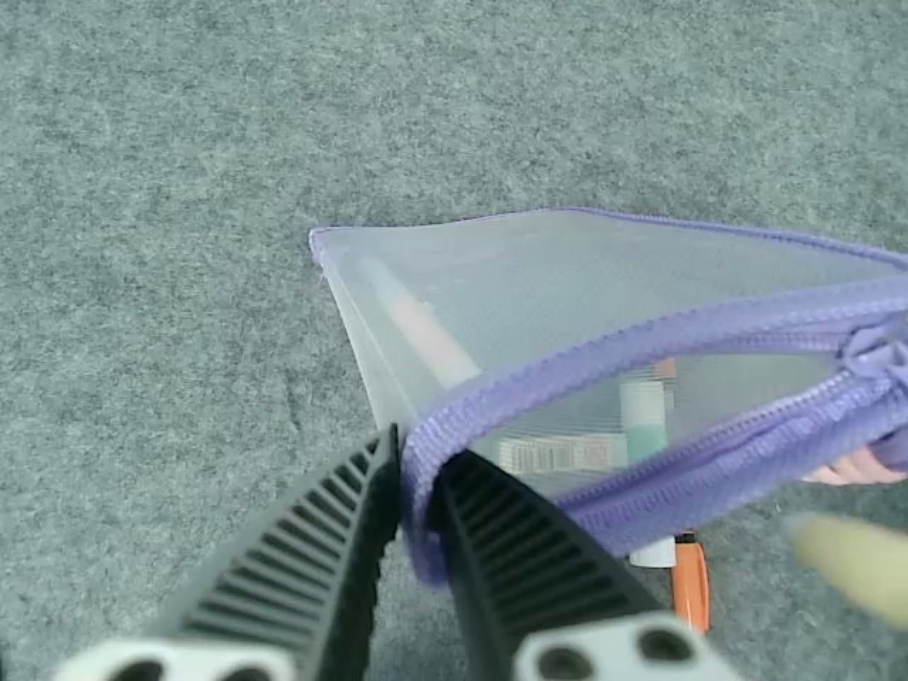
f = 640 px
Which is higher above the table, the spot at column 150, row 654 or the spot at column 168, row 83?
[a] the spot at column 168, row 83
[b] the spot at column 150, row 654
[b]
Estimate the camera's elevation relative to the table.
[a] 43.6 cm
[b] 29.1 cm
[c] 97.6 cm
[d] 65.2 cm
[b]
